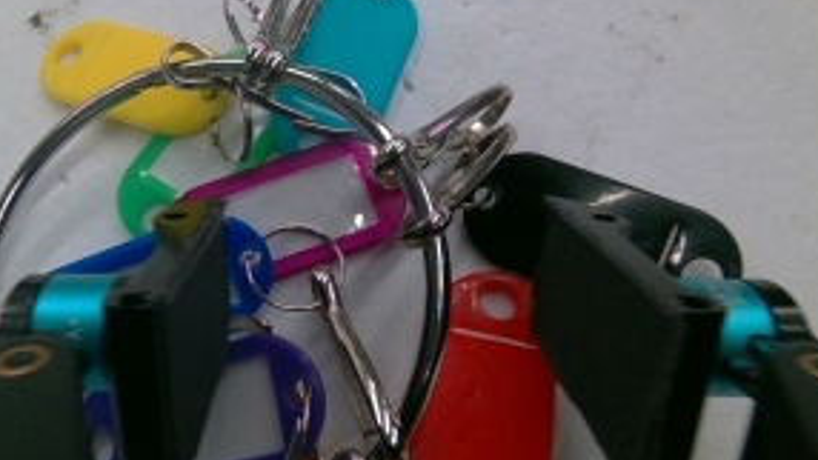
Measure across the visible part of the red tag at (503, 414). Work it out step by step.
Physical span: about 2.0 cm
Edge pixels: (427, 409), (552, 418)
Span in the image = sqrt((552 - 427)^2 + (418 - 409)^2) = 125 px
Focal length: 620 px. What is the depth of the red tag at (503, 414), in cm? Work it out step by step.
Distance = focal length * physical span / span in the image = 620 * 2.0 / 125 = 9.9 cm
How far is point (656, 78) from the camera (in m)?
0.13
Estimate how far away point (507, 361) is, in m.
0.10
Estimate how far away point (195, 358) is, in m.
0.08
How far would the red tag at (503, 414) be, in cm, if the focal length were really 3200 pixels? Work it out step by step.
Distance = focal length * physical span / span in the image = 3200 * 2.0 / 125 = 51.2 cm
